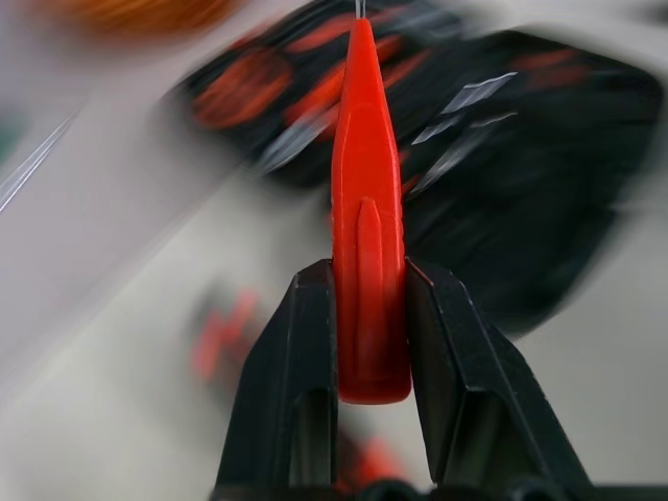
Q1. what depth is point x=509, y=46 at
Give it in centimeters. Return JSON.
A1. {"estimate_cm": 30.6}

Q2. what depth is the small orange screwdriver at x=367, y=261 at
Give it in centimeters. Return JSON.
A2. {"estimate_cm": 9.0}

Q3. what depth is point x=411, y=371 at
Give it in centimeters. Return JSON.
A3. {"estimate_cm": 8.4}

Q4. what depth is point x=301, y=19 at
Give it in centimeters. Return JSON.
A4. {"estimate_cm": 33.8}

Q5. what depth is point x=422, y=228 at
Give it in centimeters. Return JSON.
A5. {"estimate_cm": 22.3}

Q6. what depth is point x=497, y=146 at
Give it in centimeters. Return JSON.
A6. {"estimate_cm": 25.3}

